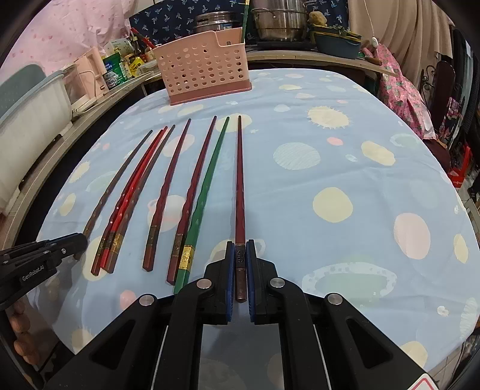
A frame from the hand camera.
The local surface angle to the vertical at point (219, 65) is 1°.
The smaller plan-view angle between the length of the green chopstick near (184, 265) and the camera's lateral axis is 79°.
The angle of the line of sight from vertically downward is 41°.
